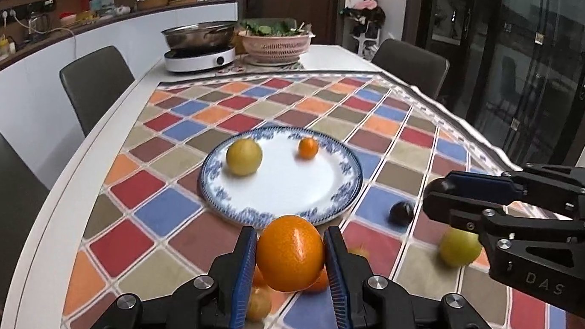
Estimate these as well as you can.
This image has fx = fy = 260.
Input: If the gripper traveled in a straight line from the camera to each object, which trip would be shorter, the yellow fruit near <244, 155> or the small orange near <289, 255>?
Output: The small orange
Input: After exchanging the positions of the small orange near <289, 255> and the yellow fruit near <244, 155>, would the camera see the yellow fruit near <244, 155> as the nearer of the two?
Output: Yes
